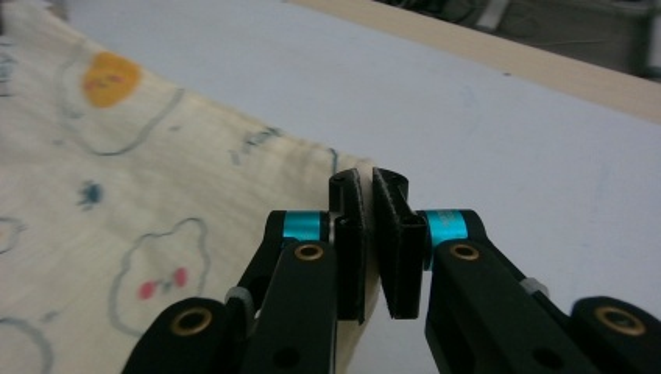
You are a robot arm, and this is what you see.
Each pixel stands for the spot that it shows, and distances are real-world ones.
**What is the distance between the spot at pixel (102, 27) and the spot at pixel (220, 17), measured point to point?**
10.2 centimeters

**Is the spot at pixel (220, 17) nearer to the camera than the spot at pixel (52, 298), or the other way round?**
the spot at pixel (52, 298)

**which one is more distant the spot at pixel (103, 315) or the spot at pixel (148, 145)**
the spot at pixel (148, 145)

**nearer the camera? the spot at pixel (16, 214) or the spot at pixel (102, 27)**
the spot at pixel (16, 214)

